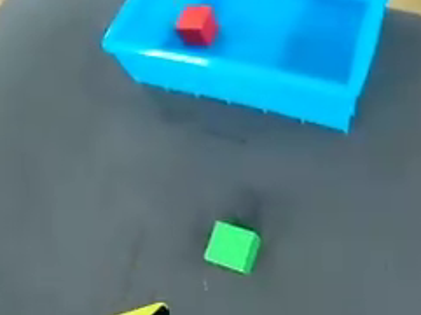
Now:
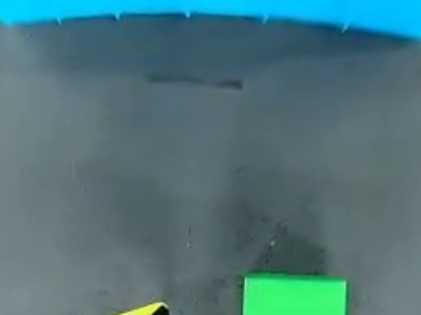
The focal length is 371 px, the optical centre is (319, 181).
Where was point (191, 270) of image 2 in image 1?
[202, 217]
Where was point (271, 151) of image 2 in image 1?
[250, 174]
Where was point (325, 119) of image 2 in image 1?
[278, 165]
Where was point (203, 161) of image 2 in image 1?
[220, 173]
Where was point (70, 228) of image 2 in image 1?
[155, 188]
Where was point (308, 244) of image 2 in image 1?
[254, 218]
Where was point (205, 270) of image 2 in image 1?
[208, 219]
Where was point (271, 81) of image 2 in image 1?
[258, 142]
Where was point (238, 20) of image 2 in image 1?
[252, 108]
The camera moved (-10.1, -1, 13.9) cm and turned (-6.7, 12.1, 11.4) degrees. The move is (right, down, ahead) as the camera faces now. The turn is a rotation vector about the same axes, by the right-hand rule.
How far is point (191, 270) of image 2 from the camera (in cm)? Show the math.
Match in image 1: (202, 217)
Lens distortion: too large to triangulate
Depth by eye ~ 12.1 cm
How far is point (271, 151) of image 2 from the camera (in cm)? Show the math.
Match in image 1: (250, 174)
Lens distortion: small
With the camera's turn undone = (250, 174) rotated by (6.7, -12.1, -11.4) degrees = (159, 152)
Disparity in x = 159 - 271 = -112 px
Pixels from centre = 159 - 319 = -160 px
Depth = (focal length * move right - pixels from centre * move ahead) / disparity = (371 * (-10.1) - (-160) * 13.9) / (-112) = (-3747.1 - (-2224)) / (-112) = -1523.1 / (-112) = 13.6 cm
